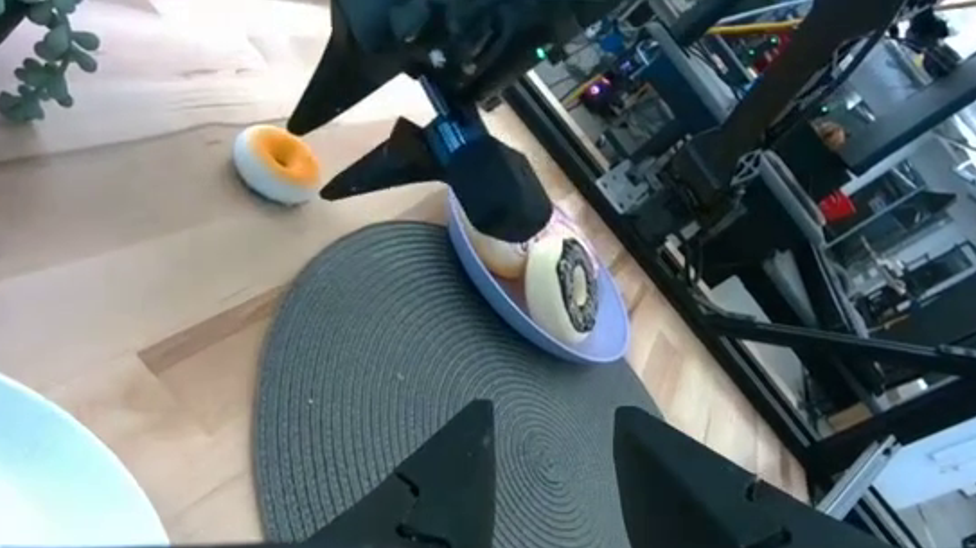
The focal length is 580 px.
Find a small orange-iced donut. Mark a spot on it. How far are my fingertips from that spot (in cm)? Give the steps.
Where the fingertips would meet: at (563, 427), depth: about 11.0 cm
Small orange-iced donut: at (275, 160), depth: about 32.5 cm
Forward = object depth - fingertip depth = 32.5 - 11.0 = 21.5 cm
Right of the fingertips: about -14.1 cm
Down from the fingertips: about -11.2 cm
Straight-line distance = sqrt(forward^2 + right^2 + down^2) = sqrt(21.5^2 + (-14.1)^2 + (-11.2)^2) = 28.0 cm
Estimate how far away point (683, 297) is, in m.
0.667
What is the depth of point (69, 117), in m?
0.268
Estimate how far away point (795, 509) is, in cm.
6.8
